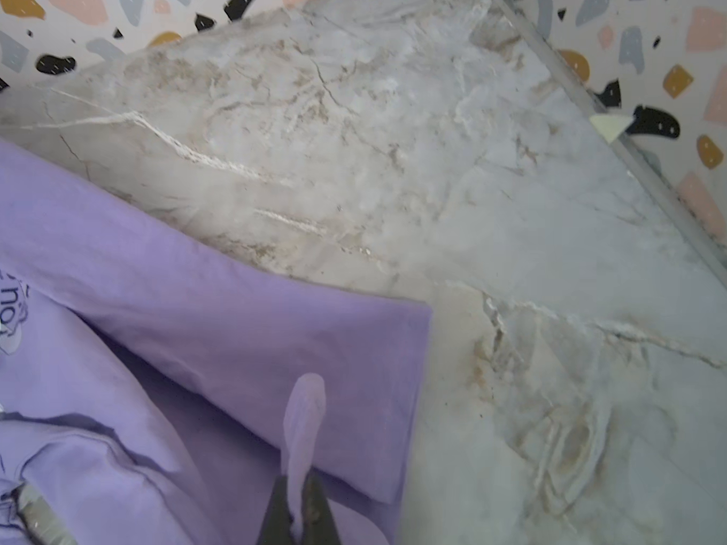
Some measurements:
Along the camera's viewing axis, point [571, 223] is 12 in out.
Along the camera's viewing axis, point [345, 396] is 9 in out.
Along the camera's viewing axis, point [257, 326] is 10 in out.
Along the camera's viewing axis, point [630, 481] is 9 in out.
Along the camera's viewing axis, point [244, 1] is 17 in out.
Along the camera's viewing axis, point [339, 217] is 12 in out.
